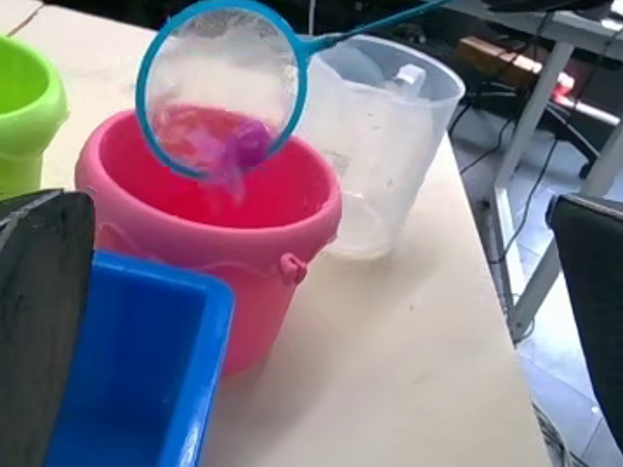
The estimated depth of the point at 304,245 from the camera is 27.8 cm.
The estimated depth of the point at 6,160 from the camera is 27.3 cm.
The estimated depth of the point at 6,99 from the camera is 33.4 cm.
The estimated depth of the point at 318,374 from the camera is 33.1 cm.
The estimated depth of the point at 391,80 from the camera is 44.5 cm.
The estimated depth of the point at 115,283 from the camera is 22.5 cm.
